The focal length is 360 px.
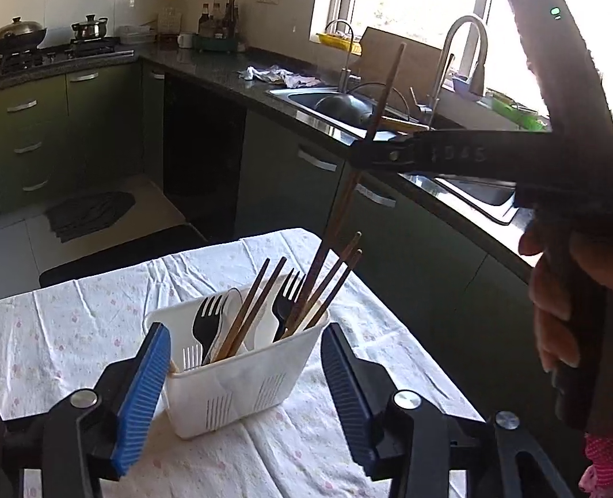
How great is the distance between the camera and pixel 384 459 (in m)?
0.070

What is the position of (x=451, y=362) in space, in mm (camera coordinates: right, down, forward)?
(370, 278, 801)

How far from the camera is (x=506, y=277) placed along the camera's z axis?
2.099 ft

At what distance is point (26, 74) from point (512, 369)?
2.024 meters

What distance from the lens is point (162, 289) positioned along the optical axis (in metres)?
0.470

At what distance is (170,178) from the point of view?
163.3cm

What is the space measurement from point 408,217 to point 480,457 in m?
0.734

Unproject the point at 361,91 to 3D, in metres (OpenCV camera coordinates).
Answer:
(0.224, -0.587, 1.236)

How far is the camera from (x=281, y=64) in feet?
4.877

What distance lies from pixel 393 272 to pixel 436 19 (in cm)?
103.4

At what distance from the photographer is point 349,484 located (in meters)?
0.320

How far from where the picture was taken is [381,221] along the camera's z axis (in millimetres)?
829

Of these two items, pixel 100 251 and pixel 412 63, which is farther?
pixel 100 251

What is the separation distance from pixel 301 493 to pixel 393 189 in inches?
25.03

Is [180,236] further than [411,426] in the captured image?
Yes

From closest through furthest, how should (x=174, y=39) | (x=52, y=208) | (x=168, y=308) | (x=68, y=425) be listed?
1. (x=68, y=425)
2. (x=168, y=308)
3. (x=52, y=208)
4. (x=174, y=39)

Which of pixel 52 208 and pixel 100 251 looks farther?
pixel 52 208

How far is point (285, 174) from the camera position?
1.024 m

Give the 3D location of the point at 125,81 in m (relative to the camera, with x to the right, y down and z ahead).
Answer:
(-0.869, -0.844, 1.450)

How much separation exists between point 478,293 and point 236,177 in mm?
879

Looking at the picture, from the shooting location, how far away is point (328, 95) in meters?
1.185

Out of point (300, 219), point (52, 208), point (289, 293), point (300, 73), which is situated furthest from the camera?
point (52, 208)
